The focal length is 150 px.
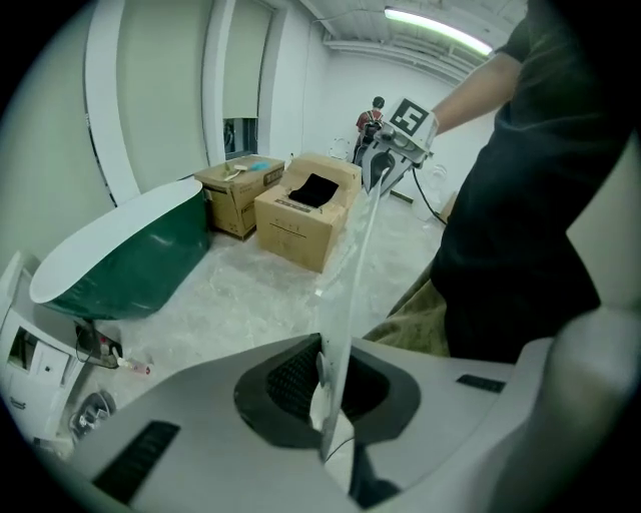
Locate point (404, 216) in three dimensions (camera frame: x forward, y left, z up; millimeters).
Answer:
(2375, -1438, 688)

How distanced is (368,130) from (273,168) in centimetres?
178.6

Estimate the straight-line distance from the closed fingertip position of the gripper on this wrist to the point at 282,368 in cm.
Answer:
5.2

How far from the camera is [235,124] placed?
5.366ft

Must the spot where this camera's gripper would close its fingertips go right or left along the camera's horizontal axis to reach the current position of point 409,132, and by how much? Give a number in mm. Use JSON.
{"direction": "right", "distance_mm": 150}

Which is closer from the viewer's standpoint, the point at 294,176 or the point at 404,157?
the point at 404,157

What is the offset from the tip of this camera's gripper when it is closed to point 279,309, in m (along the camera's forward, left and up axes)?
(0.838, 0.275, -0.291)

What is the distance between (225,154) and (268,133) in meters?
0.705

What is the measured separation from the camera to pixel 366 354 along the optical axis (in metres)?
0.075

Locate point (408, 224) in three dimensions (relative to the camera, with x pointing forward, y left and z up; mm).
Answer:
(2189, -1390, 507)

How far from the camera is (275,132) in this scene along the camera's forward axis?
1.853 metres

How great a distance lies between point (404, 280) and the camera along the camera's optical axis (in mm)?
1322

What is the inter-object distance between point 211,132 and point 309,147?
2.141 m

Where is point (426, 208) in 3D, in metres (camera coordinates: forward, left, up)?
(2.395, -1.941, 0.883)

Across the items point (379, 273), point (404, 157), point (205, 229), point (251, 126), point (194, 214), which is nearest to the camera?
point (404, 157)

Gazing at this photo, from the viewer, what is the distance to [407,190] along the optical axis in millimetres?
2831

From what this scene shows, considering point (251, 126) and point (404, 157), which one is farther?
point (251, 126)

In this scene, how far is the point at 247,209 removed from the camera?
45.82 inches

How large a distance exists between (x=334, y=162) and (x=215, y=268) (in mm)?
1334

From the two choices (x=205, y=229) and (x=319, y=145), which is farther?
(x=319, y=145)

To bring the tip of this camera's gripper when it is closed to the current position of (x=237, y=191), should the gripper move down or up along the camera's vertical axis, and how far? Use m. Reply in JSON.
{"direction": "up", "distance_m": 0.522}

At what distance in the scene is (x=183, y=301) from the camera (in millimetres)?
819

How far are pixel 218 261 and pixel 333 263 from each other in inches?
37.85

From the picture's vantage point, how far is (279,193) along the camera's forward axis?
3.432 feet

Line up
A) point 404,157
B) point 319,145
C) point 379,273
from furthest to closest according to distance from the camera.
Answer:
point 319,145, point 379,273, point 404,157

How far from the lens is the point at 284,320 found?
2.966ft

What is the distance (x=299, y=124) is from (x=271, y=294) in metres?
2.951
